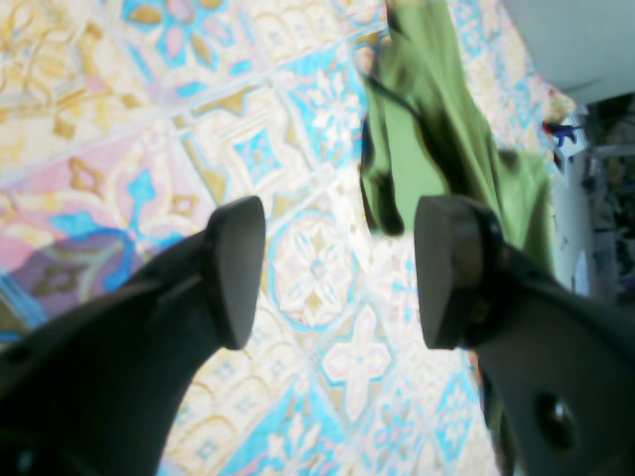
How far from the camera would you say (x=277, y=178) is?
24.3 cm

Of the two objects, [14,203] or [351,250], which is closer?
[14,203]

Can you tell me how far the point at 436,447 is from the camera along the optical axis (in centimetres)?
35.1

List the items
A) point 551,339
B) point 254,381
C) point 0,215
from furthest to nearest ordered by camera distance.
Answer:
1. point 254,381
2. point 0,215
3. point 551,339

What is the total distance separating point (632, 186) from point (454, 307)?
1944mm

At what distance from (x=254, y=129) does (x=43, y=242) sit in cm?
12.6

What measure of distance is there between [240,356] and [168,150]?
12.1 centimetres

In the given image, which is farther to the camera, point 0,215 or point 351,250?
point 351,250

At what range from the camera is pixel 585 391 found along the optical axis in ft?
0.189

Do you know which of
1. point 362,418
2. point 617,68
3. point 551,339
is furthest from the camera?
point 617,68

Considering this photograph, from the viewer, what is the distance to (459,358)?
395 millimetres

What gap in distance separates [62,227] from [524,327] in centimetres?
17.9

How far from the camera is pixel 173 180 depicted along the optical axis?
7.75 inches

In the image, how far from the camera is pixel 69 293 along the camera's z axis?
0.534 feet

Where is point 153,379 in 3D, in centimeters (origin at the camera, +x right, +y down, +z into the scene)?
(-3.3, 2.9, 7.6)

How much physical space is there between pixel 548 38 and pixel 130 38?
70.9 cm

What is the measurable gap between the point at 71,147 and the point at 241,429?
169 mm

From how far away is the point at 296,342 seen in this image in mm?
243

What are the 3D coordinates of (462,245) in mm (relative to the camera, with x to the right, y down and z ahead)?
(34, 2, 81)

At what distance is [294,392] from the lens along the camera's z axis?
0.783 feet

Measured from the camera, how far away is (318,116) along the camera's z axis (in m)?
0.273

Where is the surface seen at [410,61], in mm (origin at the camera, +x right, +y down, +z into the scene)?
(88, -166, 331)

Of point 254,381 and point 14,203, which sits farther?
point 254,381
